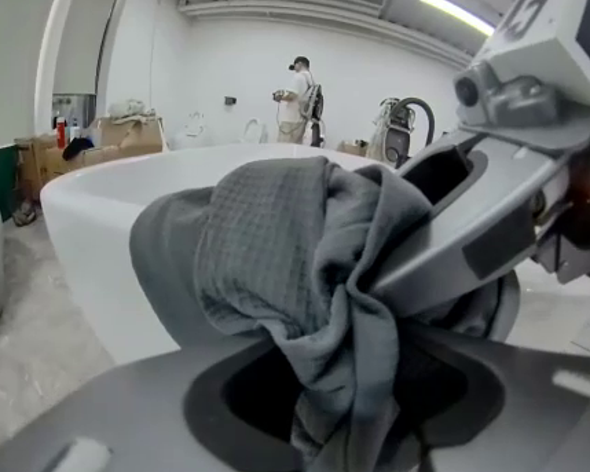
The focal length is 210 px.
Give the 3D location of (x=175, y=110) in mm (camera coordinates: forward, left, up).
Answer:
(2983, 2056, 1998)

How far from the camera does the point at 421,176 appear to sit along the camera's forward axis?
112 mm

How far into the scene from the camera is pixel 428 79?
7.858ft

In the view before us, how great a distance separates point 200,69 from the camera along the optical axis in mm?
2772

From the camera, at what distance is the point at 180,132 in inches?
110.59

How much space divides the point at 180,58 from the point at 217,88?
2.877 feet

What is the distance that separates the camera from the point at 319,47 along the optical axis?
246.5cm

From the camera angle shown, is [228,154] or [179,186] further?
[228,154]

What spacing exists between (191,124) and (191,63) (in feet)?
3.60

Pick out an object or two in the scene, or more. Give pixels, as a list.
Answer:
- person [301,101]

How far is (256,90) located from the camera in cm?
286.7

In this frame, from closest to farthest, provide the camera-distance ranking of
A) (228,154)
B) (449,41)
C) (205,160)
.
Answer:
(205,160)
(228,154)
(449,41)

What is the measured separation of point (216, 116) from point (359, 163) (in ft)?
9.55

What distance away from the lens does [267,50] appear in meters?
2.57

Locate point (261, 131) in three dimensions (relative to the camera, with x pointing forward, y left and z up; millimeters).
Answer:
(2810, 512, 1483)

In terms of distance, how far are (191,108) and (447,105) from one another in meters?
4.34

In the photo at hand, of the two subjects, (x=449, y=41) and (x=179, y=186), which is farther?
(x=449, y=41)

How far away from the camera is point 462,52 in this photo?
1.80 metres
